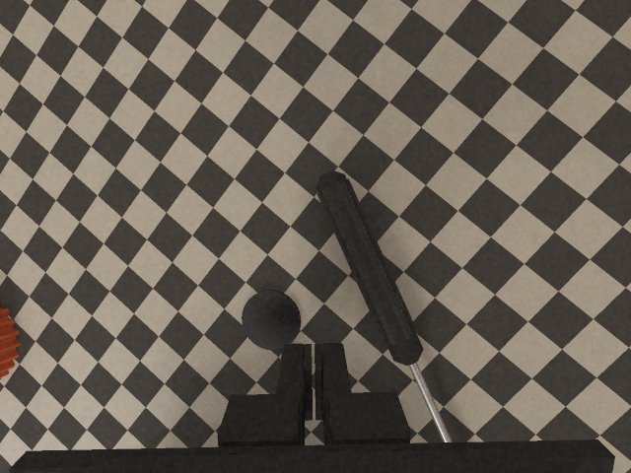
Estimate the real-world distance between the coin at (271, 319) and pixel (9, 107). -> Looks like 15.4 centimeters.
For this image, determine the depth of pixel (569, 252). -> Depth: 13.6 centimeters.
the depth at the screwdriver at (375, 280)? -> About 13.7 centimeters.
need distance pixel (364, 375) to the screwdriver at (375, 280) -> Roughly 4.3 centimeters in a straight line.
What depth does the camera see the coin at (271, 319) at? -> 15.6 centimeters, roughly.
